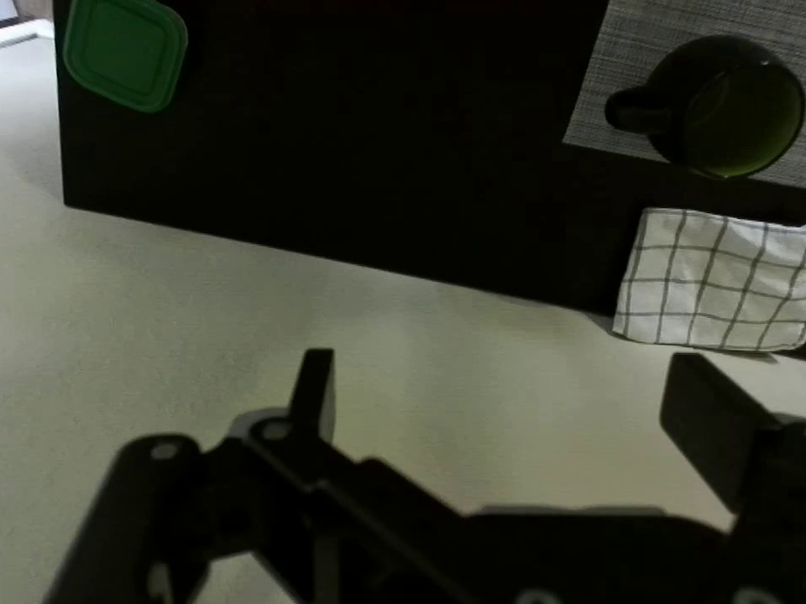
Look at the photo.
Q1. Which of the checked cloth at (726, 281) and the cup at (730, 118) is at the front, depth-wise?
A1. The cup.

Q2. What gripper opening do I need for the cup at (730, 118)? No need to be exact. Write numbers in words.
A2. Twelve centimetres.

